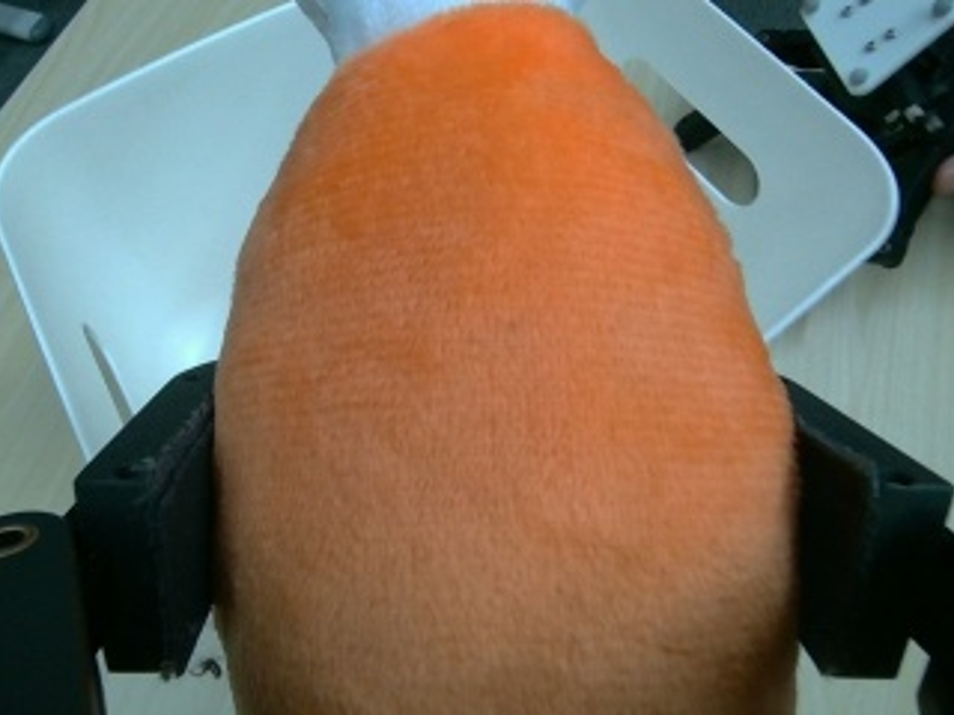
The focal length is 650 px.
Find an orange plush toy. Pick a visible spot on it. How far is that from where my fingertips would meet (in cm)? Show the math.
Where the fingertips would meet: pixel (472, 400), depth ≈ 11.4 cm
Orange plush toy: pixel (502, 427), depth ≈ 6.4 cm
Ahead = object depth - fingertip depth = 6.4 - 11.4 = -5.0 cm
Right of the fingertips ≈ -0.1 cm
Down from the fingertips ≈ -0.1 cm
Distance = √(ahead² + right² + down²) = √((-5.0)² + (-0.1)² + (-0.1)²) = 5.0 cm
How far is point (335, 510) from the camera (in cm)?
6.5
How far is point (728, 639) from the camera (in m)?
0.065
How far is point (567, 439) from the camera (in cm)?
6.3
